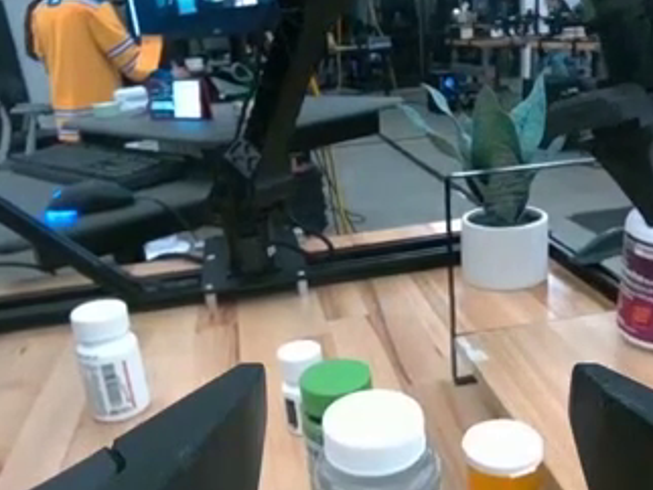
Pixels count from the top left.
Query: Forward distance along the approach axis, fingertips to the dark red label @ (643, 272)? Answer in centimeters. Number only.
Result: 33.8
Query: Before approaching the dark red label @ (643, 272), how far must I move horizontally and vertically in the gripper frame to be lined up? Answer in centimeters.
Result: right by 18.5 / down by 10.5
